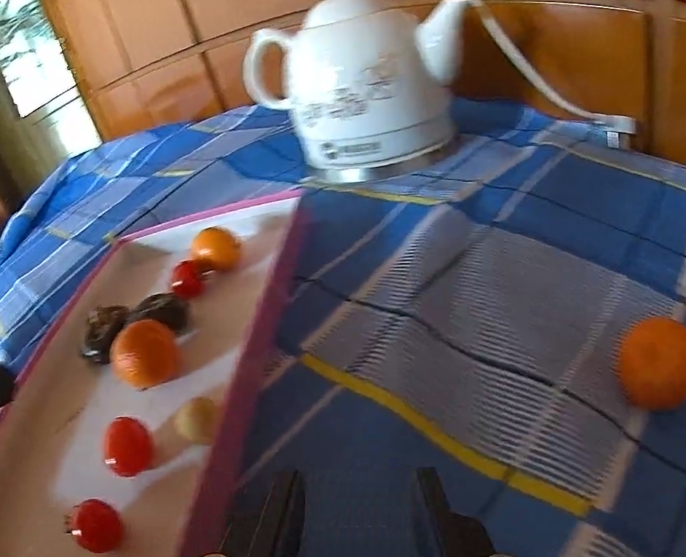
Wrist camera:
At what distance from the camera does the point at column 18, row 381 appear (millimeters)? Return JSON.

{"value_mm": 248}

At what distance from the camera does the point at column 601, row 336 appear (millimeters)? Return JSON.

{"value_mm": 201}

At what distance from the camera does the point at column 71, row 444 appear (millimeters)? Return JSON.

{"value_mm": 225}

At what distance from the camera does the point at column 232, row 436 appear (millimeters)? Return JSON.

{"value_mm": 183}

